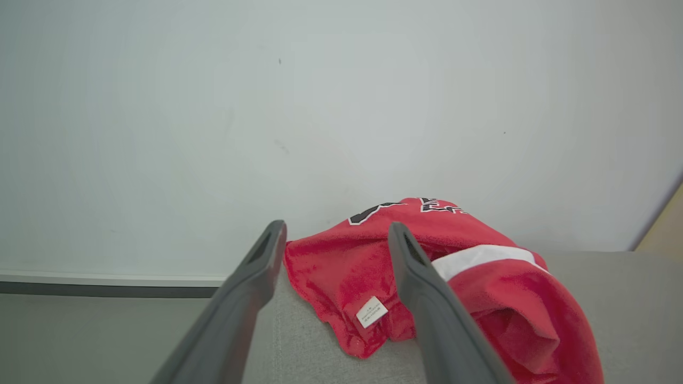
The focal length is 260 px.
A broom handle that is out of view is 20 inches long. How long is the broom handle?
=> 20 inches
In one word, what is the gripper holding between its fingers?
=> Nothing
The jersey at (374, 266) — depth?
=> 27.1 centimetres
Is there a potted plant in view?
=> No
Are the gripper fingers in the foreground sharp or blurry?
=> Blurry
